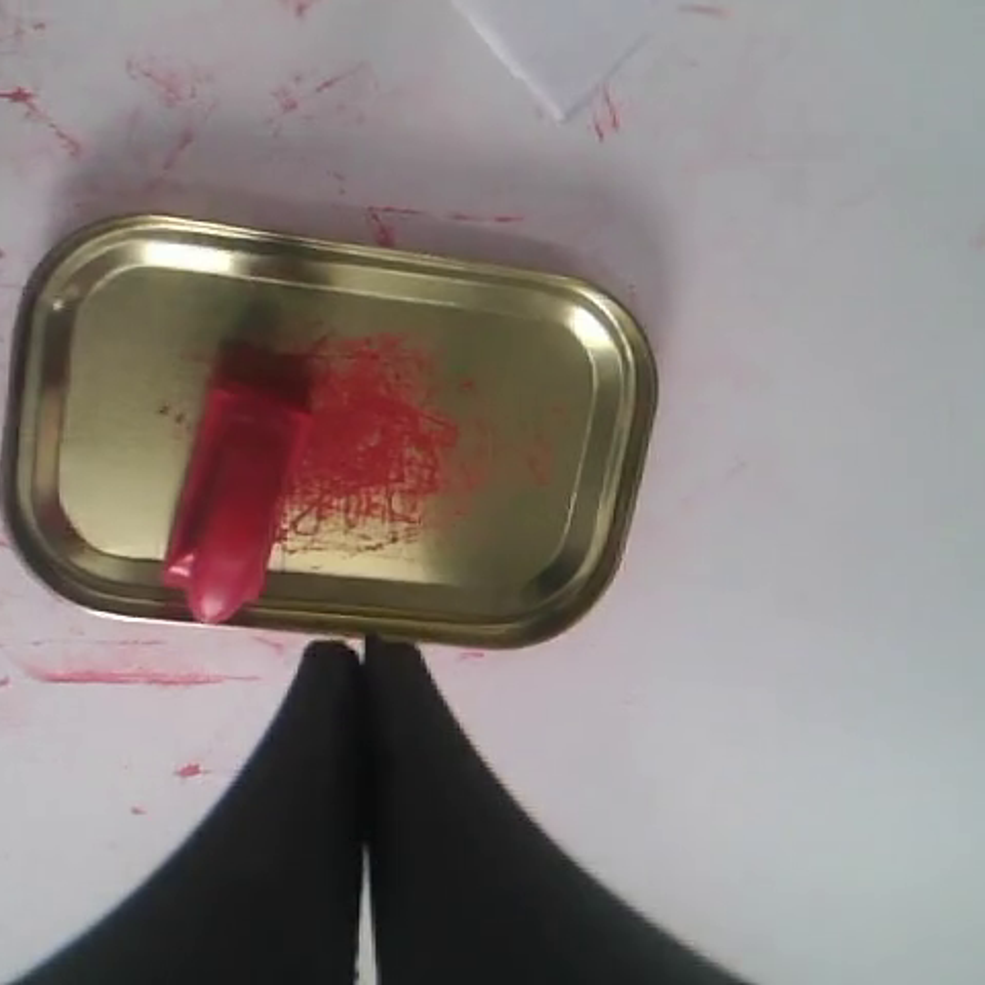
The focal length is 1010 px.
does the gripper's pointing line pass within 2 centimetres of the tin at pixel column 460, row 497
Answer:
no
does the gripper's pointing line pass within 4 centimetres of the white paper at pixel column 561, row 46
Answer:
no
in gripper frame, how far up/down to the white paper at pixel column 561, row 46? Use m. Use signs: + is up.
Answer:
0.076
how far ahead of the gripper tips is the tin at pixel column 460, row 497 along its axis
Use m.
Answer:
0.111
